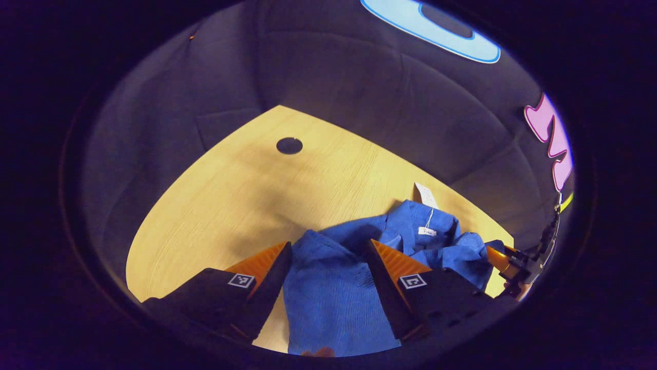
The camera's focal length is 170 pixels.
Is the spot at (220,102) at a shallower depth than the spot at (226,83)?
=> no
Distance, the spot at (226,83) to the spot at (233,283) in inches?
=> 19.3 inches
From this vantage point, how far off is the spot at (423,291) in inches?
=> 2.4 inches
